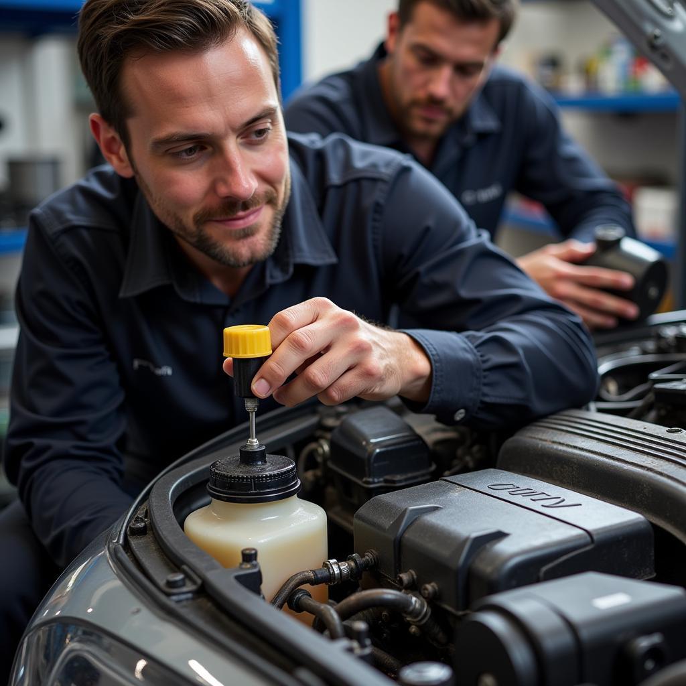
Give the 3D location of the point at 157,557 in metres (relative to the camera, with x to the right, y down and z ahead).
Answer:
(-0.16, 0.18, 0.76)

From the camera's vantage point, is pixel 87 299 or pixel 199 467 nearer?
pixel 199 467

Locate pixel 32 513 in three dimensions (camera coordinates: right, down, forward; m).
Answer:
(-0.40, 0.22, 1.14)

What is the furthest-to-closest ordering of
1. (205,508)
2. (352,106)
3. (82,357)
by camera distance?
1. (352,106)
2. (82,357)
3. (205,508)

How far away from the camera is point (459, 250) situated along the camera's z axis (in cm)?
124

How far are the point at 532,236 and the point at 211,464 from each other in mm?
3876

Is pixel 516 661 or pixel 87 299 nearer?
pixel 516 661

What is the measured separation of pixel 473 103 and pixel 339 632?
1.67 m

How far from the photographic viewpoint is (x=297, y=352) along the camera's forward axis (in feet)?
2.73

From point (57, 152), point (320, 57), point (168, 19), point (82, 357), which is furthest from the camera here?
point (320, 57)

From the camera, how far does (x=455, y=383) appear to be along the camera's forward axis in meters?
1.00

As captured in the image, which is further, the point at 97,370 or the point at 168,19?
the point at 97,370

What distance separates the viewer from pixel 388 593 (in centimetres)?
68

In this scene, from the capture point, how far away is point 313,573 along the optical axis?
0.75 metres

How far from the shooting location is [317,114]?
1.93 meters

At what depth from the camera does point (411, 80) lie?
6.29 ft

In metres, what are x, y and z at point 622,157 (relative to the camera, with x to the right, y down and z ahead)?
(1.21, -0.80, 3.88)

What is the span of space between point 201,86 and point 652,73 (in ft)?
8.14

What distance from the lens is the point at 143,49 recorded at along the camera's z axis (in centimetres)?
108

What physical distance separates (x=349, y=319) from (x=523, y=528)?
29cm

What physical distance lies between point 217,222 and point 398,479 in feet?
1.40

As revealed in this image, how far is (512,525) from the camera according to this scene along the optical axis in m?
0.70

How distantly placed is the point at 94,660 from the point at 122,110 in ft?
2.36
